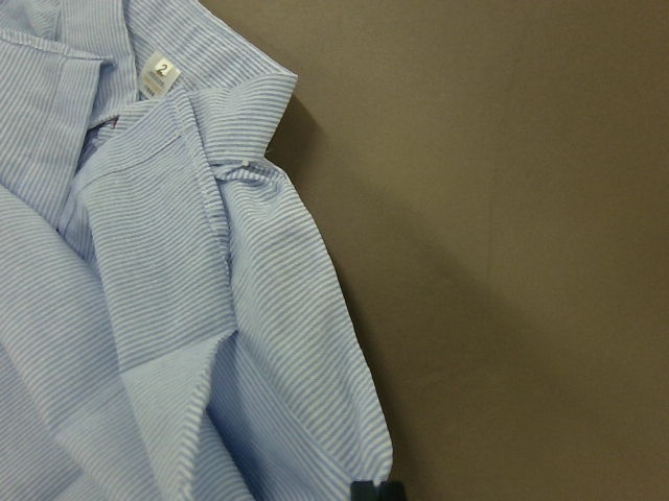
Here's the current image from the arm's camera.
what depth is the point at (152, 103) at
Use inches. Round it.
About 10 inches.
How far away from the viewer does the point at (399, 232) sit in inches? Round it.
About 9 inches.
How far off is the point at (614, 428) from whoever took this picture in inches? Round it.
About 8 inches.
